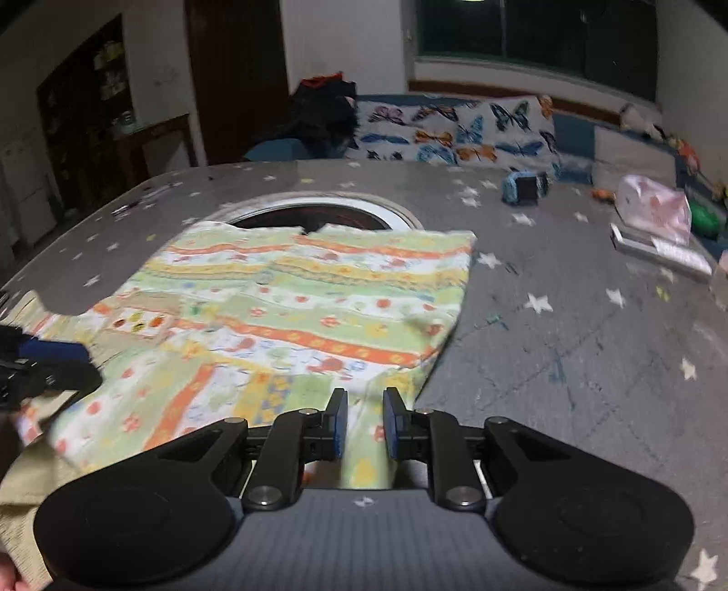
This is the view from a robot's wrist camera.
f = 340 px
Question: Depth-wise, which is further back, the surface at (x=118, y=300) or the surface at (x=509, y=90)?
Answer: The surface at (x=509, y=90).

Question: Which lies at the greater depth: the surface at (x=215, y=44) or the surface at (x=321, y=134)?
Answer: The surface at (x=215, y=44).

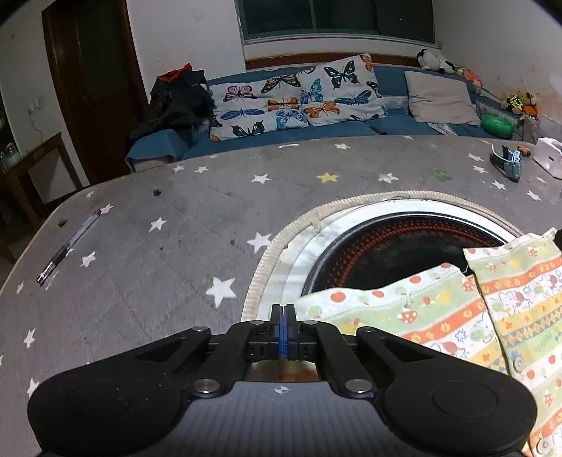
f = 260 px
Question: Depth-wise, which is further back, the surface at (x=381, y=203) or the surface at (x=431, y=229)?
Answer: The surface at (x=381, y=203).

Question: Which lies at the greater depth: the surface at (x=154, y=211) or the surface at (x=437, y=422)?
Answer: The surface at (x=154, y=211).

